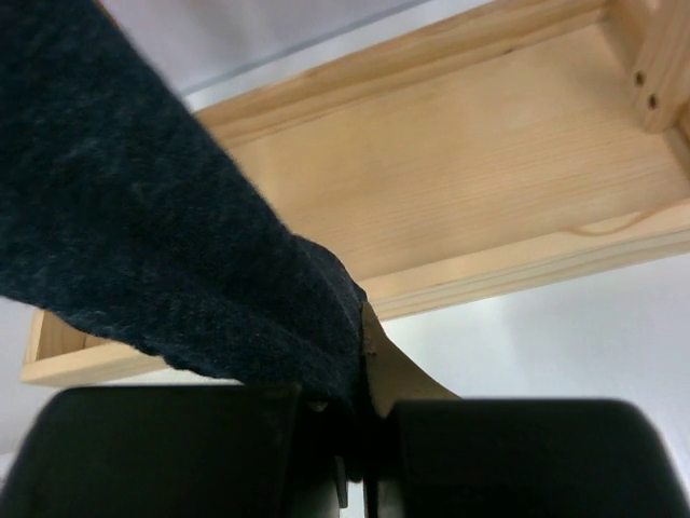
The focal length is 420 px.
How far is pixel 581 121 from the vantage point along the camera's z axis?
0.339 meters

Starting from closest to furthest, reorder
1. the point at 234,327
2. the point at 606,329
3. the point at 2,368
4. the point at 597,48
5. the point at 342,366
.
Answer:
the point at 234,327
the point at 342,366
the point at 606,329
the point at 597,48
the point at 2,368

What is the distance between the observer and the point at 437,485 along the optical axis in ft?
0.098

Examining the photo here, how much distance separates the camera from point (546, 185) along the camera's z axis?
32.7 centimetres

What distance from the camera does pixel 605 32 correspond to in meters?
0.364

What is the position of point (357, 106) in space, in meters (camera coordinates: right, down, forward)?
(0.007, -0.153, 0.420)

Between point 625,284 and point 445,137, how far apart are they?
185 millimetres

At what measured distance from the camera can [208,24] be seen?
473mm

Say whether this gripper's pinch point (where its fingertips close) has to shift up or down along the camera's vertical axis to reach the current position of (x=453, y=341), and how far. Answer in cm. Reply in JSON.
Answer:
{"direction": "down", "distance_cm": 4.0}

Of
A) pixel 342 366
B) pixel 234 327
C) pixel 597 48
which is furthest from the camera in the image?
pixel 597 48

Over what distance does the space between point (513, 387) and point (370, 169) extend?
217 millimetres

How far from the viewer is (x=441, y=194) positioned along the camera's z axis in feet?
1.158

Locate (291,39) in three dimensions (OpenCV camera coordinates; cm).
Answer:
(-7.1, -26.5, 50.4)

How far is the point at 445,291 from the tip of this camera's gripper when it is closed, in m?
0.155

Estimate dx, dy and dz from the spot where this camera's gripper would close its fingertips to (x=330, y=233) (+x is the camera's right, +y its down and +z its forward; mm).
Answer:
(-19, -42, 222)

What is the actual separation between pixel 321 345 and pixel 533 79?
0.373 metres

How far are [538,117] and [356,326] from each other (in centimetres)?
31.5

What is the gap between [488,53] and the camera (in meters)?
0.394

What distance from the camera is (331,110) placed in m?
0.423

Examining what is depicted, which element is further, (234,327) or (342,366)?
(342,366)

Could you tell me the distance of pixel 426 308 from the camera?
317mm

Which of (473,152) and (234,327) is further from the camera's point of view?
(473,152)

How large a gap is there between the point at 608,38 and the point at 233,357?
17.06 inches

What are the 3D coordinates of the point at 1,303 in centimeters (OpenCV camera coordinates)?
(-39.7, 5.0, 47.4)

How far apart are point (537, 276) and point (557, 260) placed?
2.4 centimetres

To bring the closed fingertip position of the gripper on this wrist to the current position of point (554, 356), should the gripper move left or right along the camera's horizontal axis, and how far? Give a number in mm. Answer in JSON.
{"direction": "right", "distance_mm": 137}
